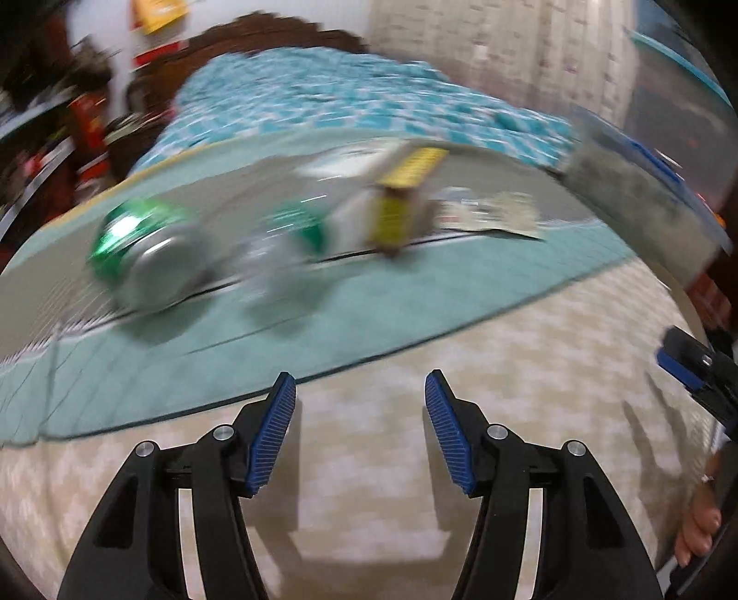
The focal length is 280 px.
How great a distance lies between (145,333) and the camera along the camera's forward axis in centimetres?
13.9

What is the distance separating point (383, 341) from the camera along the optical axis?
6.00 inches

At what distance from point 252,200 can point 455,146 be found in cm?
33.1

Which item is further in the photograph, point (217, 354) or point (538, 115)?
point (538, 115)

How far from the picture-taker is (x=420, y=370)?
14.3cm

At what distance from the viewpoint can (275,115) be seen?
1.927ft

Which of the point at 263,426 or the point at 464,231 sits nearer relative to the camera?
the point at 263,426

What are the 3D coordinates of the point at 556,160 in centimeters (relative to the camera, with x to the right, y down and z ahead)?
(46.4, -35.6, 48.7)

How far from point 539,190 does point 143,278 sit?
0.48 m

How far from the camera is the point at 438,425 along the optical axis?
98mm

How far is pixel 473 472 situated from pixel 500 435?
16 mm

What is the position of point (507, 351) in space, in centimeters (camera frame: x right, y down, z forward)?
(8.8, 2.5, 15.5)

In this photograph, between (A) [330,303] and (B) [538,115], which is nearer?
(A) [330,303]

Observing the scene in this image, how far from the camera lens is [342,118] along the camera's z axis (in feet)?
1.39

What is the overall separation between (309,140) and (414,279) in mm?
299

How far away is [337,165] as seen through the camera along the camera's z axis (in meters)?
0.16

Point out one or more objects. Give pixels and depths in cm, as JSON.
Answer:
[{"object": "teal mat", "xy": [415, 286], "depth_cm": 18.2}, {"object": "small carton", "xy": [392, 203], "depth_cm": 16.6}, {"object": "green can", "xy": [139, 259], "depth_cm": 11.1}, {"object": "plastic bottle", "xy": [286, 249], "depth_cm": 13.4}]

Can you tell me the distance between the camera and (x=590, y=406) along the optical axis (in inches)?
5.17
